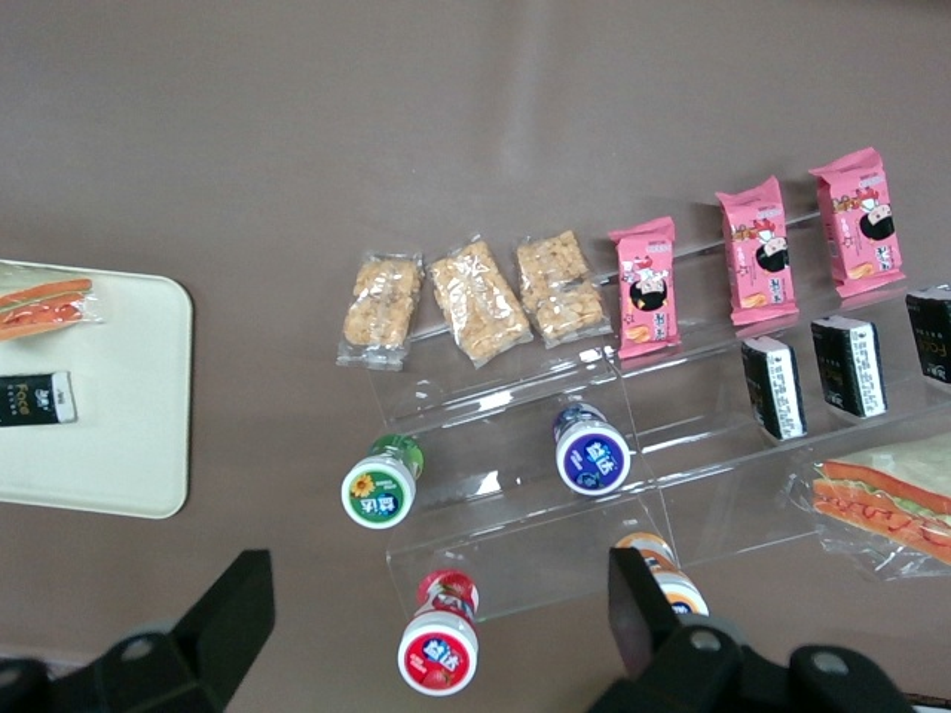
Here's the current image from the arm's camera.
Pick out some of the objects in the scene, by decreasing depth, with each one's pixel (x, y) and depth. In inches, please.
- white tray: [127, 449]; 24.4 in
- clear plastic tray: [492, 504]; 24.1 in
- black snack box: [27, 400]; 23.2 in
- cracker packet: [387, 287]; 21.9 in
- cracker packet: [485, 318]; 21.5 in
- cracker packet: [560, 297]; 21.1 in
- pink snack packet: [645, 251]; 20.0 in
- pink snack packet: [761, 281]; 20.0 in
- pink snack packet: [853, 196]; 19.7 in
- white bottle green label: [376, 498]; 17.4 in
- black snack box: [770, 366]; 17.3 in
- black snack box: [847, 351]; 17.3 in
- white bottle blue label: [595, 462]; 17.2 in
- wrapped sandwich: [901, 493]; 15.6 in
- white bottle red cap: [439, 649]; 15.3 in

